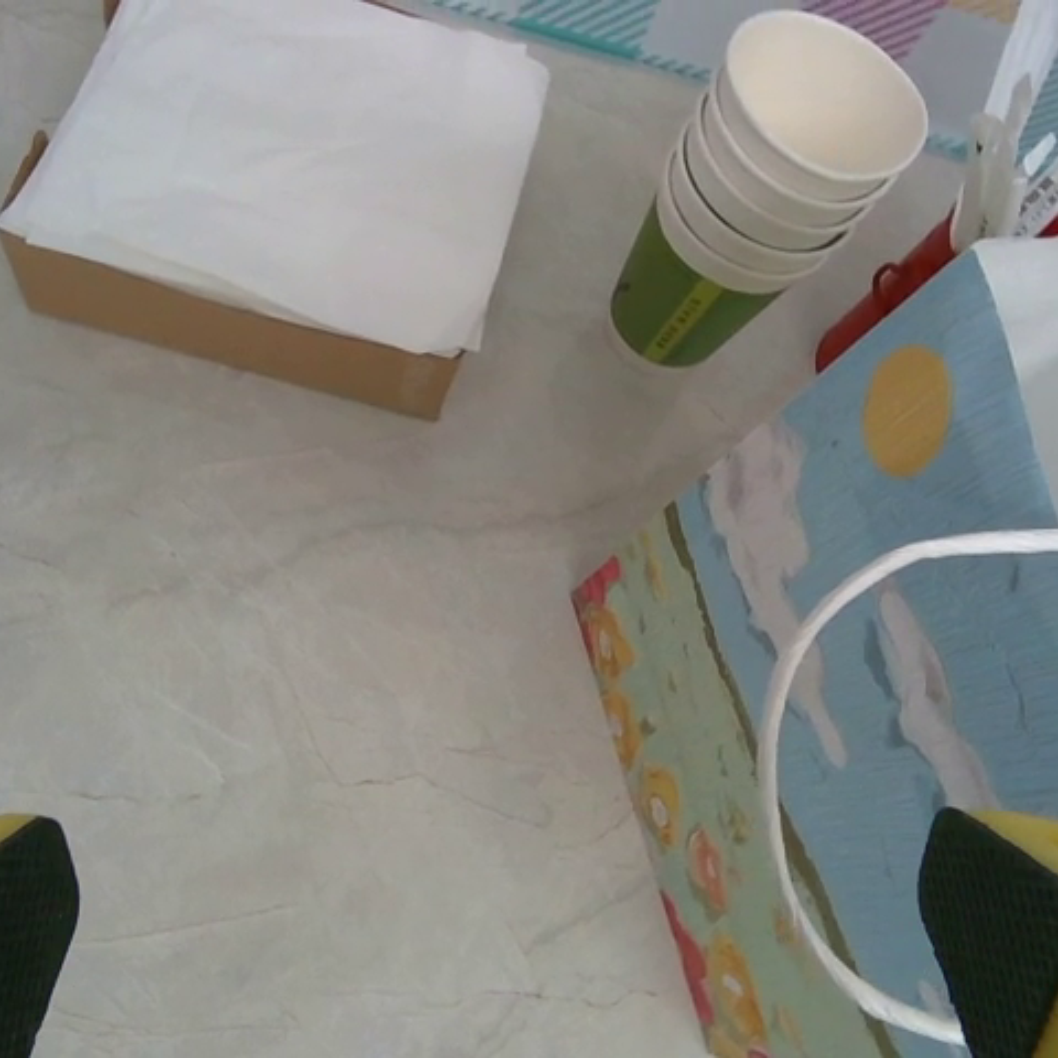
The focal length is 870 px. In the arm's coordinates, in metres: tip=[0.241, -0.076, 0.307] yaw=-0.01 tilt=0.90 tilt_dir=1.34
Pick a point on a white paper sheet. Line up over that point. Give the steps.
White paper sheet: at (298, 159)
Spot straight below the gripper: (306, 898)
Gap right in the image ≈ -0.033 m
Gap up in the image ≈ 0.320 m
Image right, in the arm's axes = (cos(yaw), sin(yaw)) = (cos(-0.01), sin(-0.01)) = (1.000, -0.010)
Image up, in the arm's axes = (-sin(yaw), cos(yaw)) = (0.010, 1.000)
Move = gap right × image right + gap up × image up = -0.033 × (1.000, -0.010) + 0.320 × (0.010, 1.000) = (-0.030, 0.320) m
Target = tip + move = (0.241, -0.076) + (-0.030, 0.320) = (0.211, 0.244) m
Distance to move = √((-0.030)² + 0.320²) = 0.321 m
Already lined up (within 0.02 m)? 0.321 ≥ 0.02, so no
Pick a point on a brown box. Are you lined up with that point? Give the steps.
Brown box: at (69, 287)
Spot straight below the gripper: (306, 898)
Gap right in the image ≈ -0.128 m
Gap up in the image ≈ 0.254 m
Image right, in the arm's axes = (cos(yaw), sin(yaw)) = (cos(-0.01), sin(-0.01)) = (1.000, -0.010)
Image up, in the arm's axes = (-sin(yaw), cos(yaw)) = (0.010, 1.000)
Move = gap right × image right + gap up × image up = -0.128 × (1.000, -0.010) + 0.254 × (0.010, 1.000) = (-0.125, 0.255) m
Target = tip + move = (0.241, -0.076) + (-0.125, 0.255) = (0.116, 0.179) m
Distance to move = √((-0.125)² + 0.255²) = 0.284 m
Lined up (within 0.02 m)? 0.284 ≥ 0.02, so no
